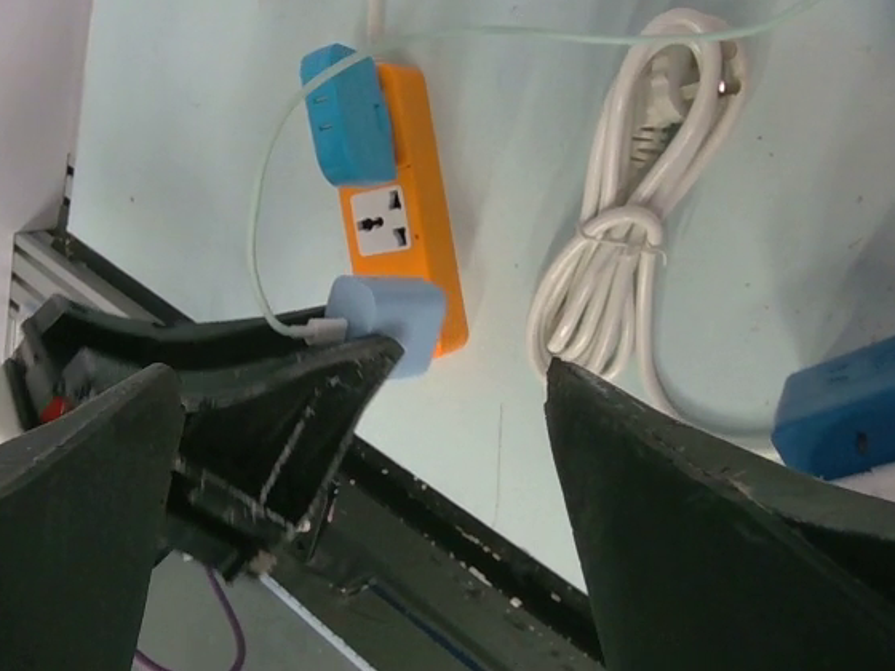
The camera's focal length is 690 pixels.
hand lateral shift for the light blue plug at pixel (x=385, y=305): right by 0.8 centimetres
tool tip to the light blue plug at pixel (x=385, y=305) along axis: 8.5 centimetres
